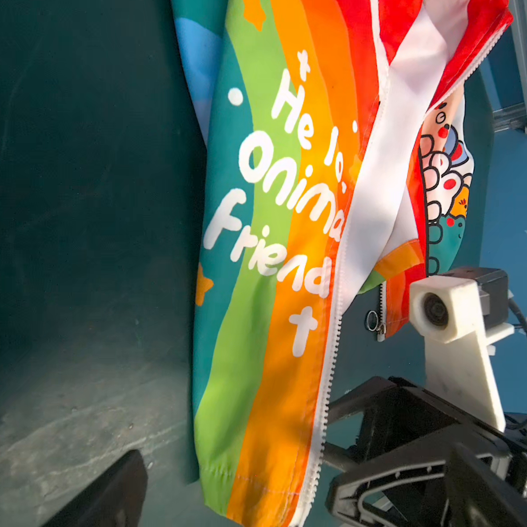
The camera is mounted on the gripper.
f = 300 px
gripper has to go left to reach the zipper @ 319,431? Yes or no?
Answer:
no
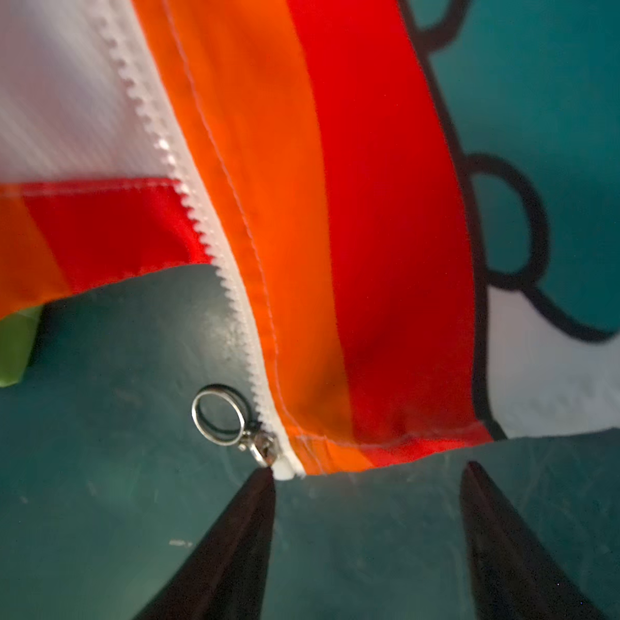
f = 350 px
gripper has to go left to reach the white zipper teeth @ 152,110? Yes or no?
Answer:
yes
